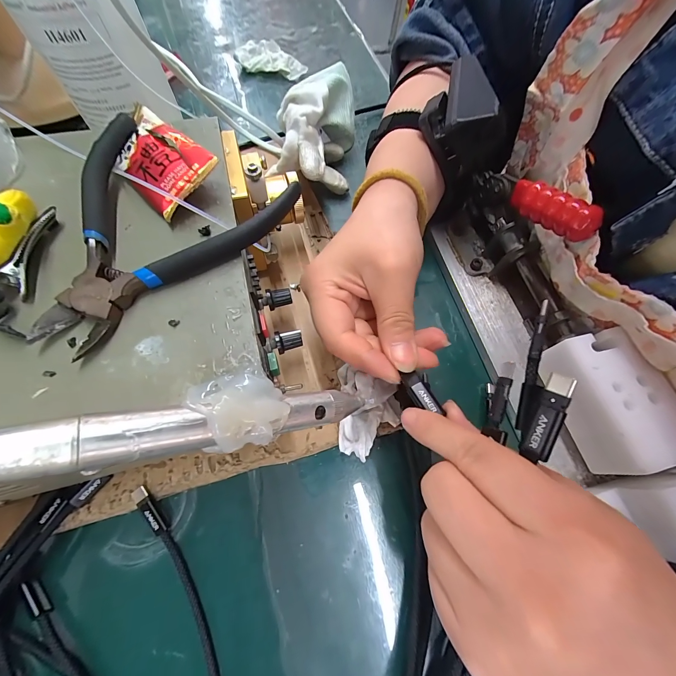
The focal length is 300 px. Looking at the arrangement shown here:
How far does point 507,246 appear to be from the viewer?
0.216 metres

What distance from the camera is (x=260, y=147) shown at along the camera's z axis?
29.0 centimetres

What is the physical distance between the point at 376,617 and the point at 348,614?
1.5 centimetres

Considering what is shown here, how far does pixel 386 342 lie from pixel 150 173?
145mm

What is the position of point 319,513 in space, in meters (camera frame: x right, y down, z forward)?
(-0.011, 0.106, 0.179)

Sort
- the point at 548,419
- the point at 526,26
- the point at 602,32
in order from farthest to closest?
the point at 526,26
the point at 602,32
the point at 548,419

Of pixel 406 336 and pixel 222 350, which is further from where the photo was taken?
pixel 406 336

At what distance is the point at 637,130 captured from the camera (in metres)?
0.155

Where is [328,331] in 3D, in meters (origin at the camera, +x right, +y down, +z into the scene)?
(-0.005, -0.003, 0.153)

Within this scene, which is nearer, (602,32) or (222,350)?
(222,350)

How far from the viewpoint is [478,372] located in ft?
0.700

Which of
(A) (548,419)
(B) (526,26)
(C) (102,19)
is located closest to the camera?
(A) (548,419)

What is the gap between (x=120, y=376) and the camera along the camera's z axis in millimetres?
114

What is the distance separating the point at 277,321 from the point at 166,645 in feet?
0.620

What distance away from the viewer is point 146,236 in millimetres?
147

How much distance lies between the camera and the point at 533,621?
0.077 meters

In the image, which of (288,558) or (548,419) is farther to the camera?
(288,558)

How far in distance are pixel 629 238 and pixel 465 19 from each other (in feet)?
0.637

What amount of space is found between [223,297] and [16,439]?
78 mm

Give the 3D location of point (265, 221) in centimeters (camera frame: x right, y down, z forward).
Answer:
(-3.4, -5.5, 14.0)

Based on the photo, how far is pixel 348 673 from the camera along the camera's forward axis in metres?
0.150

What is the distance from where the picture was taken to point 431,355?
159 mm

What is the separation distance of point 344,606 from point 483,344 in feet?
0.598
